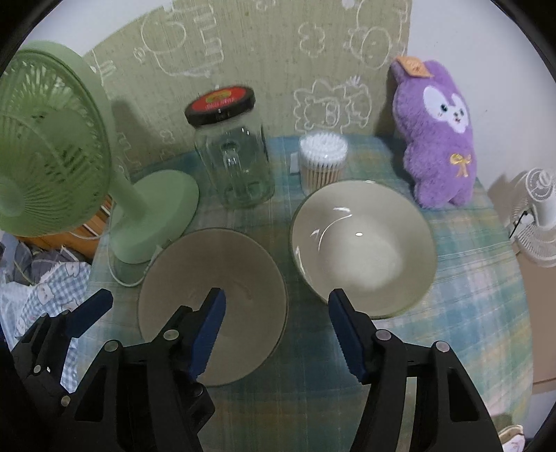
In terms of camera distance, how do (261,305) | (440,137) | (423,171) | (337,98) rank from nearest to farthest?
(261,305) < (440,137) < (423,171) < (337,98)

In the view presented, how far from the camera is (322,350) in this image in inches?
7.08

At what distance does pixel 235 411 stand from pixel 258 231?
205 mm

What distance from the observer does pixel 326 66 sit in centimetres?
22.3

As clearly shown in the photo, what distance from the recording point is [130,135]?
0.289 m

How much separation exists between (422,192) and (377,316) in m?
0.201

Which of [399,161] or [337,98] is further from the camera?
[399,161]

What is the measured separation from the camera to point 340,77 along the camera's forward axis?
0.236 metres

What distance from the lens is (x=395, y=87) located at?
0.767ft

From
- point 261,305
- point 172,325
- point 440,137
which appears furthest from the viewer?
point 440,137

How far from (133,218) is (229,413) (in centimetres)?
28.2

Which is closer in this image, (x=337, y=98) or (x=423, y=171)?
(x=423, y=171)

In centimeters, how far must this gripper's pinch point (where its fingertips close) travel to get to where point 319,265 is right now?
6.0

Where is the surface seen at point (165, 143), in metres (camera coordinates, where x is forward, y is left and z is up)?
(0.320, 0.199, 0.169)

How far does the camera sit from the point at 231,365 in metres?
0.127

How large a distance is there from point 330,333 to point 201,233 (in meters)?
0.151

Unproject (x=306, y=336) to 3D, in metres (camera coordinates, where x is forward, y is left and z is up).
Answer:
(0.189, -0.029, -0.095)

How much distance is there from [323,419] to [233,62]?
0.427 meters

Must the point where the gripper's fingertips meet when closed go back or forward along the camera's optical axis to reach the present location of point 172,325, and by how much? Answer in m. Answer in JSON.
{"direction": "back", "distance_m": 0.048}

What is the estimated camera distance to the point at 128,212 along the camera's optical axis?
0.256 metres

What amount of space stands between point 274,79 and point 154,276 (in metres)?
0.290

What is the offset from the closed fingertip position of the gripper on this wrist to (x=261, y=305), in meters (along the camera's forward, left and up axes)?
(0.029, 0.013, -0.015)

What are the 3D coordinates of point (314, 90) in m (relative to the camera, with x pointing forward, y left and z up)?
(0.259, -0.055, 0.217)

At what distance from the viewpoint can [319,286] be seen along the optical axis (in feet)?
0.480

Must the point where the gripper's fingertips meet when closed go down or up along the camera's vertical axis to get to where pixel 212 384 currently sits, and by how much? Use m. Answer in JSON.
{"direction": "down", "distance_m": 0.062}

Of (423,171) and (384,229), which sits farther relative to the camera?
(423,171)

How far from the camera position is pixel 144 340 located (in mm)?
133
